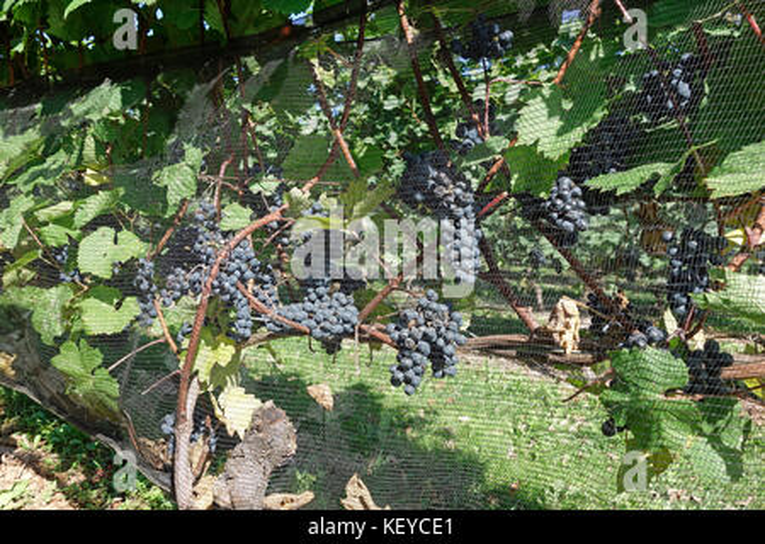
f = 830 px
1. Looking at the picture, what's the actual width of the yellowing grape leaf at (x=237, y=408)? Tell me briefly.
Roughly 0.054m.
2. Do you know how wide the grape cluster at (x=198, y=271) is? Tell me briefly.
0.166m
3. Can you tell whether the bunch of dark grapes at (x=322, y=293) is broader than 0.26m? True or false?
False
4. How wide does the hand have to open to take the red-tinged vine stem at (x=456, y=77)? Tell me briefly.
roughly 0.008m
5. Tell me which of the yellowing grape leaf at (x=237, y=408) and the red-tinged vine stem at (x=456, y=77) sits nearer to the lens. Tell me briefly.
Going with the red-tinged vine stem.
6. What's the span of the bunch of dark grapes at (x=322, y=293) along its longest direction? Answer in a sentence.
It measures roughly 0.172m.
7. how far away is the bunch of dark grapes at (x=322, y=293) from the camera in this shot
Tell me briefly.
Approximately 0.961m.
